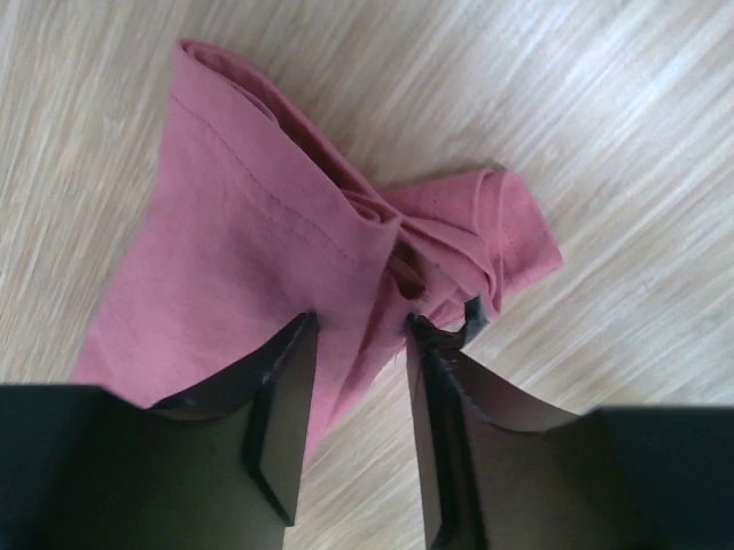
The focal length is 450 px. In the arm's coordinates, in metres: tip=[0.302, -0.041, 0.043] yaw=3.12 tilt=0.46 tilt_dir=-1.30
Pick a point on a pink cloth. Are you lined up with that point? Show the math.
Pink cloth: at (264, 229)
Where the gripper would land: (360, 328)
Gap right in the picture: about -0.028 m
Gap up in the picture: about 0.035 m
Picture right, in the arm's axes = (cos(yaw), sin(yaw)) = (cos(3.12), sin(3.12)) = (-1.000, 0.022)
Picture up, in the arm's axes = (-sin(yaw), cos(yaw)) = (-0.022, -1.000)
Move = gap right * picture right + gap up * picture up = -0.028 * (-1.000, 0.022) + 0.035 * (-0.022, -1.000) = (0.027, -0.036) m
Goal = tip + move = (0.302, -0.041) + (0.027, -0.036) = (0.329, -0.077) m
Length of the move = sqrt(0.027^2 + (-0.036)^2) = 0.045 m
Lined up (within 0.02 m)? 0.045 >= 0.02, so no
